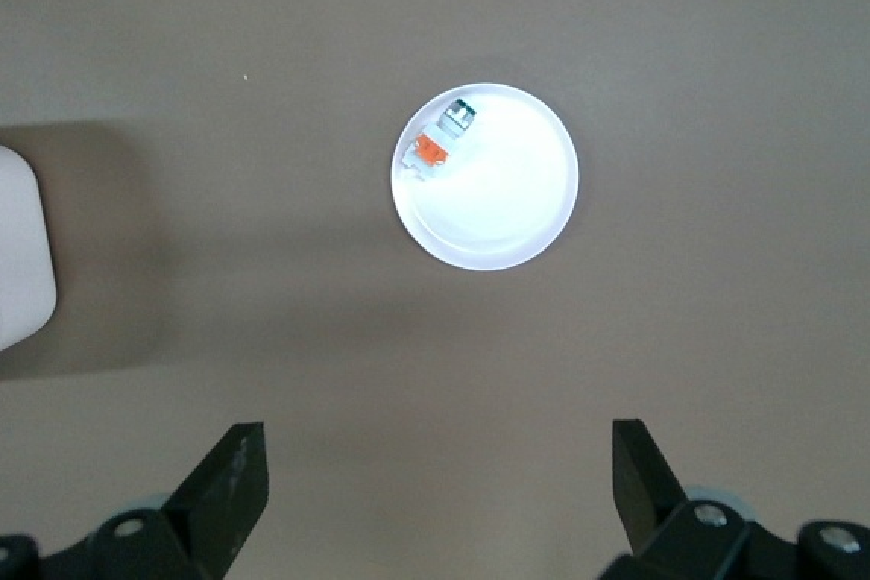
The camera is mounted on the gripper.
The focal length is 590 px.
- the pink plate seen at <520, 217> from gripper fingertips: 44 centimetres.
